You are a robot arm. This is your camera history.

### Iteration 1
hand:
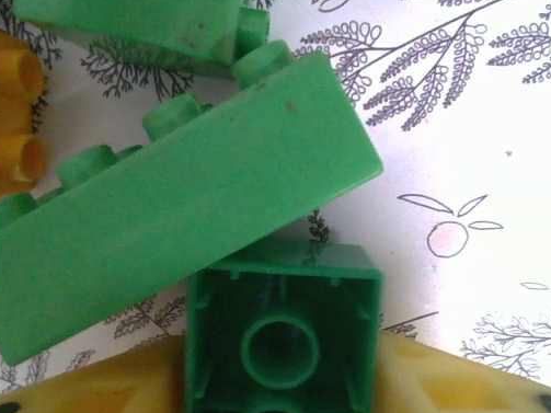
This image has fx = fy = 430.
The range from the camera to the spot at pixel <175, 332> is 3.8 inches.
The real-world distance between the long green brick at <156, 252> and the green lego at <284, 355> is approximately 1.4 inches.

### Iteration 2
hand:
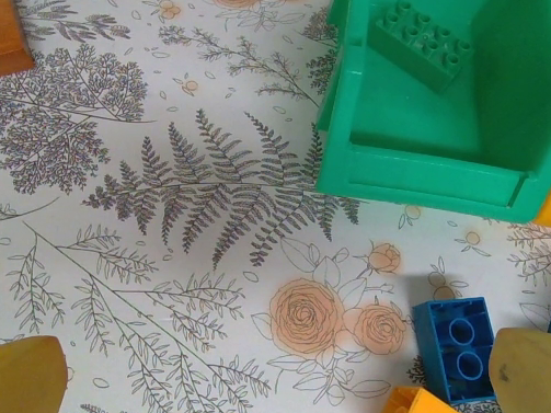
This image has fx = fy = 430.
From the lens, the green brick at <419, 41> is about 11.2 inches away.
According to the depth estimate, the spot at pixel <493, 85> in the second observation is 10.8 inches from the camera.

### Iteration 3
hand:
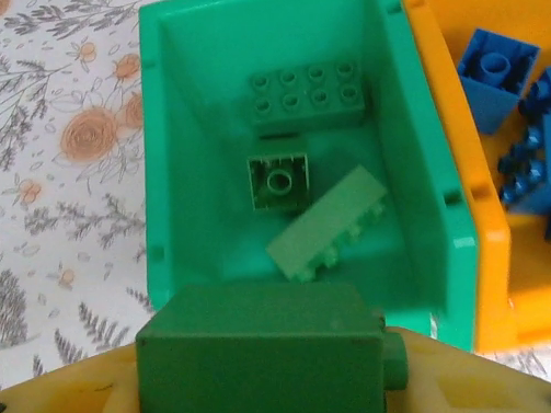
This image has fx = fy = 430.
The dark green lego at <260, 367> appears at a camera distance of 2.6 inches.
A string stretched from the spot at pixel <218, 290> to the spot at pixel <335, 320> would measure 1.2 inches.
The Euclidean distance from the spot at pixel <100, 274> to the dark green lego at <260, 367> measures 8.2 inches.
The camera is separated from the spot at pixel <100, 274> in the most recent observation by 9.8 inches.
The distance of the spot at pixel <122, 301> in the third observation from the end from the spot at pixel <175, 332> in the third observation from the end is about 1.4 inches.
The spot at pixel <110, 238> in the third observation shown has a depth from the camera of 10.0 inches.
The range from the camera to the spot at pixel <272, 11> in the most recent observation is 8.1 inches.
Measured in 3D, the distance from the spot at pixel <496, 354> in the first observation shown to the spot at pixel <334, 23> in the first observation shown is 3.1 inches.
